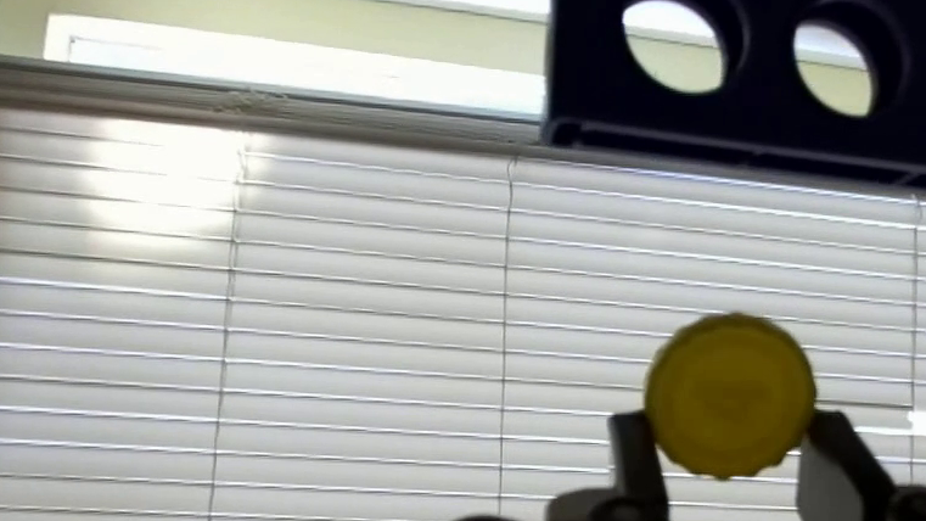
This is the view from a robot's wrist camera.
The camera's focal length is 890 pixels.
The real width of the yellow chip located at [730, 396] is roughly 0.030 m.
